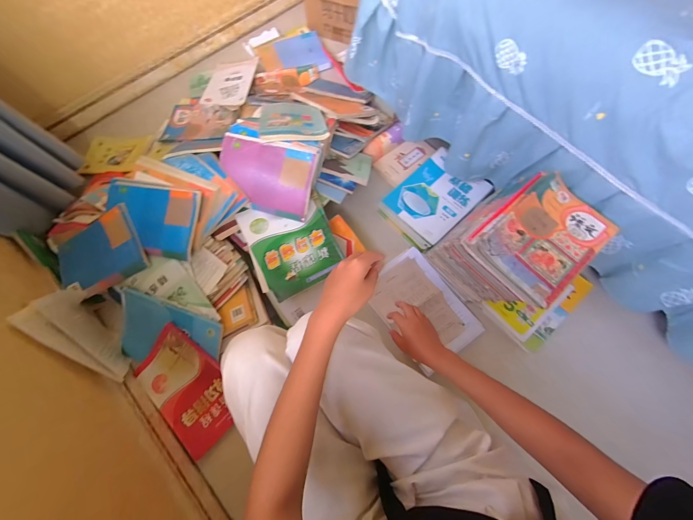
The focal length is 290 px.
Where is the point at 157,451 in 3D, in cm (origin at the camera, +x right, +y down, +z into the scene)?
(-43.7, 44.3, 67.4)

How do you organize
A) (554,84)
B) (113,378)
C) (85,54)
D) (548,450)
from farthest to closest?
(85,54) > (113,378) > (554,84) > (548,450)

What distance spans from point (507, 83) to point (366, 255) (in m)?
0.541

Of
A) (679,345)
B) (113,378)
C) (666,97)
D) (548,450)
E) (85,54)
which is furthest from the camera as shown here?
(85,54)

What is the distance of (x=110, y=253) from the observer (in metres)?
0.832

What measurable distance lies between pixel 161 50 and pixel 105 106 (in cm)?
30.9

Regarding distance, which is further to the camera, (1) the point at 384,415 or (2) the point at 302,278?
(2) the point at 302,278

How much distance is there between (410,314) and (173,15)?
1.398m

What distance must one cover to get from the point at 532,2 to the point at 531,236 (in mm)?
441

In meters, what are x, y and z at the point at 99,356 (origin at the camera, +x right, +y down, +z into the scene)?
(-0.614, 0.240, 0.725)

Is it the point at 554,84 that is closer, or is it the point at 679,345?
the point at 554,84

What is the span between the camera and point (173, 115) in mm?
1083

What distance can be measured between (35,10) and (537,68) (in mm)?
1357

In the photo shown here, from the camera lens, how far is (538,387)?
80.8cm

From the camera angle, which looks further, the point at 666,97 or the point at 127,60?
the point at 127,60

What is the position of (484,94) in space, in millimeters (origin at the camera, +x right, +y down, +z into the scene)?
(322, -387, 682)

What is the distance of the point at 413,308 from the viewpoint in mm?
596

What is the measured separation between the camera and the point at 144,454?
647mm

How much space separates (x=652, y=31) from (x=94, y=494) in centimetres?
126.5

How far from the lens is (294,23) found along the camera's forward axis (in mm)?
1351

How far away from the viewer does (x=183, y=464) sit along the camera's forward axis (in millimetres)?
710

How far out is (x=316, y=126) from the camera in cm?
80.9

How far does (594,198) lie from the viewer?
2.243ft
